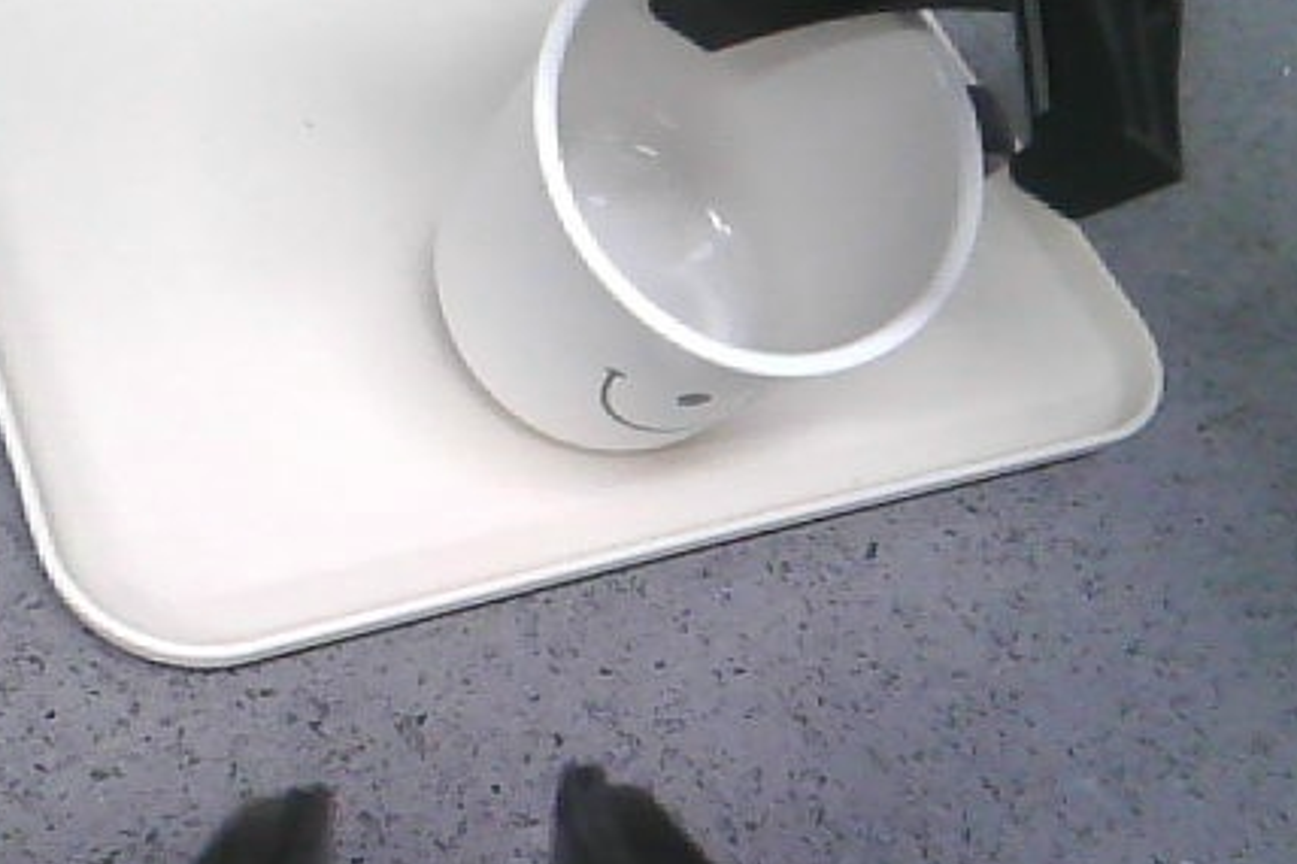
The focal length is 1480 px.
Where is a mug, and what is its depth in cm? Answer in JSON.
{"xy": [713, 198], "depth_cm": 35.5}
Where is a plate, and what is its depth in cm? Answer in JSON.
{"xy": [204, 274], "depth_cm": 35.7}
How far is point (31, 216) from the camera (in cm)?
35.4
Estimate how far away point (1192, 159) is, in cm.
47.6
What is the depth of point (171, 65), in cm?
38.9
